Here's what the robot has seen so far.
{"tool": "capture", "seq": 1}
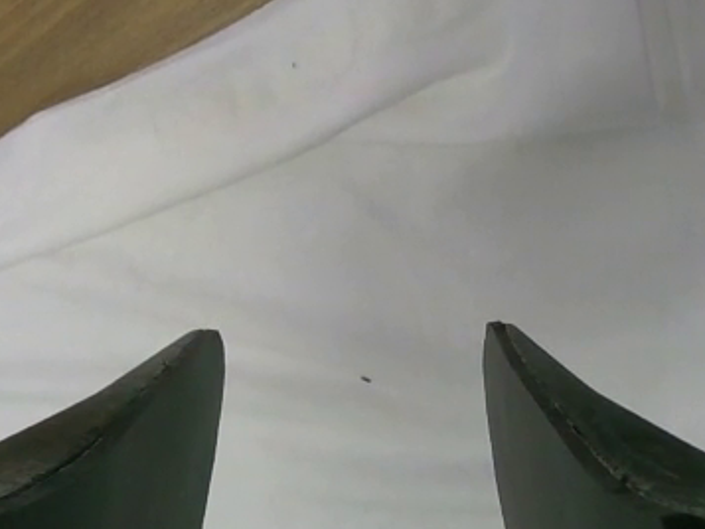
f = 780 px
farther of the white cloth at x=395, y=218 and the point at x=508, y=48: The white cloth at x=395, y=218
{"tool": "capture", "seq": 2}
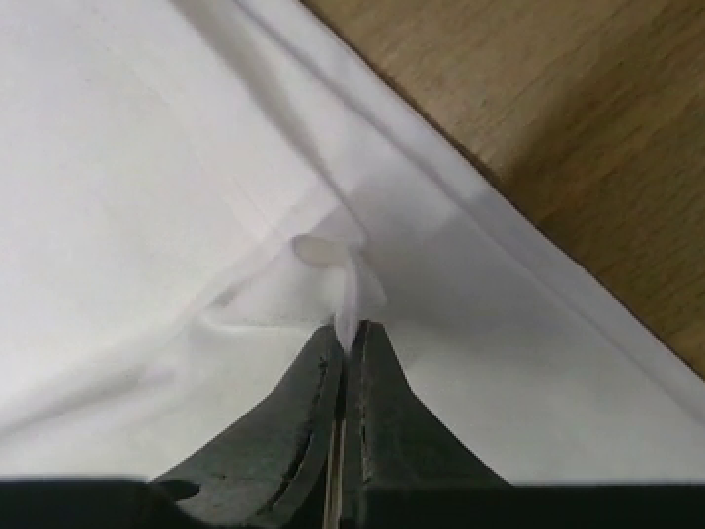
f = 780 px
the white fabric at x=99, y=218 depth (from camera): 175 mm
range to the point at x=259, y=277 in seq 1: 242 mm
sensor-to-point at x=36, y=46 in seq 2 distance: 164 mm
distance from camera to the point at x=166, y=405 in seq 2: 192 mm
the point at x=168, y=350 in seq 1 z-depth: 131 mm
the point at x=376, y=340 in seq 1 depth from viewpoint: 235 mm
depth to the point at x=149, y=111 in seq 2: 161 mm
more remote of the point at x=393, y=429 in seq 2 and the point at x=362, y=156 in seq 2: The point at x=362, y=156 in seq 2
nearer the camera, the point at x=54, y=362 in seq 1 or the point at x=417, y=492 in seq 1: The point at x=417, y=492 in seq 1
